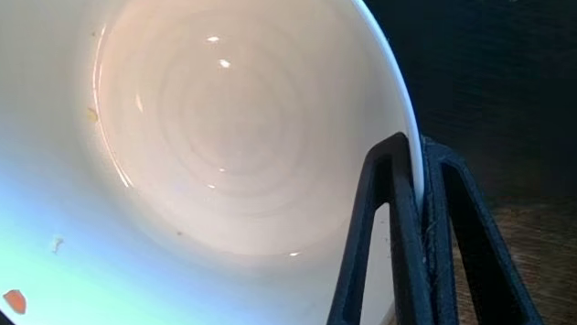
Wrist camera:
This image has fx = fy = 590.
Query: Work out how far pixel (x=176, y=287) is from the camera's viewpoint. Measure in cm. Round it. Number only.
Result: 17
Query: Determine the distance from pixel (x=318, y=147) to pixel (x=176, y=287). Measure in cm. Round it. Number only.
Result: 6
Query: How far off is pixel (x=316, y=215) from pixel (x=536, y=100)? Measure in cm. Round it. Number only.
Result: 7
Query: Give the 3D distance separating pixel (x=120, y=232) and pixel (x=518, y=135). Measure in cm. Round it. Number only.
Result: 12
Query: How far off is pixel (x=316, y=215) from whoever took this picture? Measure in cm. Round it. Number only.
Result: 17
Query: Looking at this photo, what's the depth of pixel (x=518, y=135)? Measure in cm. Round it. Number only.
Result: 17
